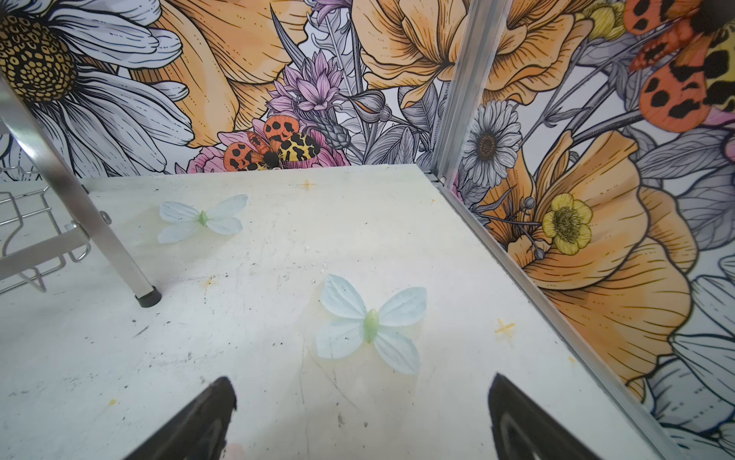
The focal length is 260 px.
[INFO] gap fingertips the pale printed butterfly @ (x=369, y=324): 5 in
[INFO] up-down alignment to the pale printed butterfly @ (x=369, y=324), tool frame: 3 in down
